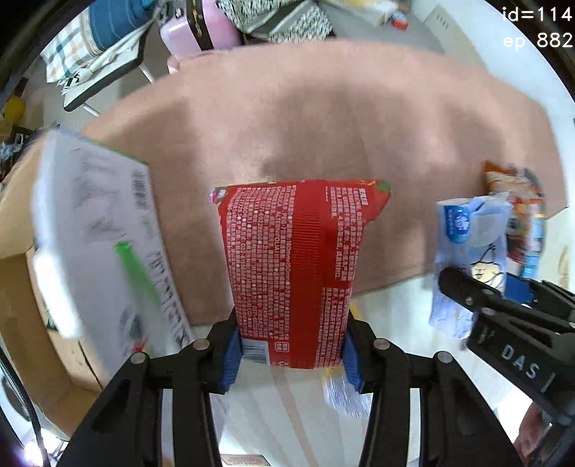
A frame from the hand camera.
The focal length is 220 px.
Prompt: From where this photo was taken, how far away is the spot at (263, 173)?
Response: 17cm

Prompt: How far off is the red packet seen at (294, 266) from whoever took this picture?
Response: 8cm

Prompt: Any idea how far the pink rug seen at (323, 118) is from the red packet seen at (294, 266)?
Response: 14cm

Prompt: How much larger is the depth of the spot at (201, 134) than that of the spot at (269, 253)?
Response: 8cm

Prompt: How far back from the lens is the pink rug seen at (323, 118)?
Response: 16cm

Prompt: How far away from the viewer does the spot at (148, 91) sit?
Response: 15cm

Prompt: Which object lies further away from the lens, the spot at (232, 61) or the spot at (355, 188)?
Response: the spot at (232, 61)

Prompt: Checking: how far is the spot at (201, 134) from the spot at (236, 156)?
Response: 4cm

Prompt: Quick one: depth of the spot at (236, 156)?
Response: 16cm

